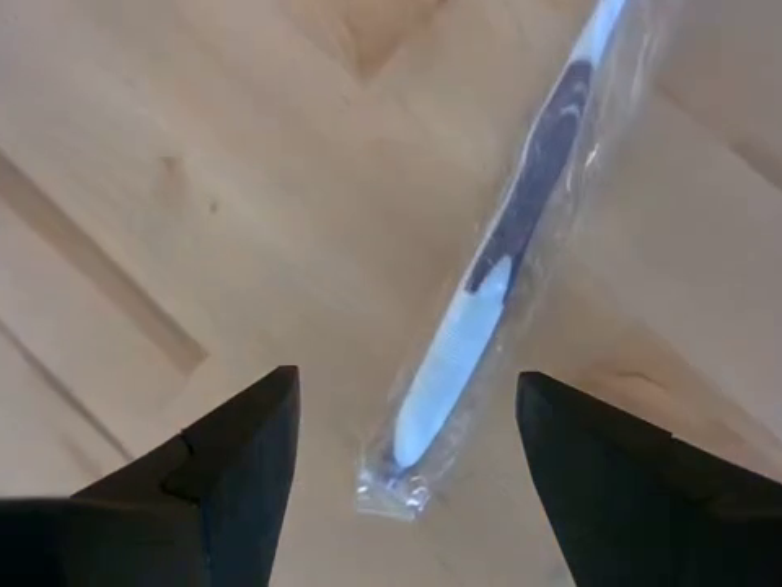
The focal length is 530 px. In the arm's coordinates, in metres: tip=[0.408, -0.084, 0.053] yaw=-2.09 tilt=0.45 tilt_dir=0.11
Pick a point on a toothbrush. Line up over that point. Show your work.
Toothbrush: pixel (471, 320)
Going straight down, the gripper lands at: (432, 372)
Offset right in the image ≈ 0.010 m
Offset up in the image ≈ 0.014 m
Image right, in the arm's axes = (cos(yaw), sin(yaw)) = (cos(-2.09), sin(-2.09)) = (-0.496, -0.868)
Image up, in the arm's axes = (-sin(yaw), cos(yaw)) = (0.868, -0.496)
Move = offset right × image right + offset up × image up = 0.010 × (-0.496, -0.868) + 0.014 × (0.868, -0.496) = (0.007, -0.016) m
New position = tip + move = (0.408, -0.084) + (0.007, -0.016) = (0.415, -0.100) m
Length of the move = √(0.007² + (-0.016)²) = 0.017 m
Already lined up (within 0.02 m)? 0.017 < 0.02, so yes
